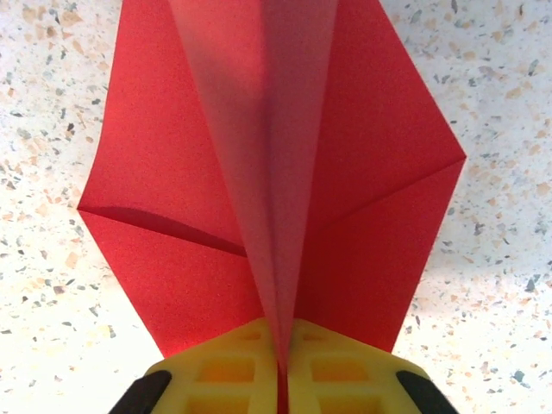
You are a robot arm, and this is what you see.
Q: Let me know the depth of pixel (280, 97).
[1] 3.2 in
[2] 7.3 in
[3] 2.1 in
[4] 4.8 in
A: 1
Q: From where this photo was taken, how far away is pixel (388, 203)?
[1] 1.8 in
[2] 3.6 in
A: 2
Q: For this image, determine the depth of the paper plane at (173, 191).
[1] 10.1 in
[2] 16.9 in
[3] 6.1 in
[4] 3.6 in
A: 4
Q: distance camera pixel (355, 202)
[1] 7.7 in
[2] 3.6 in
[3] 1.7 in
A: 2
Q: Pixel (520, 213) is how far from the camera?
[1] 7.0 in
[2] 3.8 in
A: 2
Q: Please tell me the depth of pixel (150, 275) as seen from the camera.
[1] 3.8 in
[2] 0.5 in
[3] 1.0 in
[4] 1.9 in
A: 1
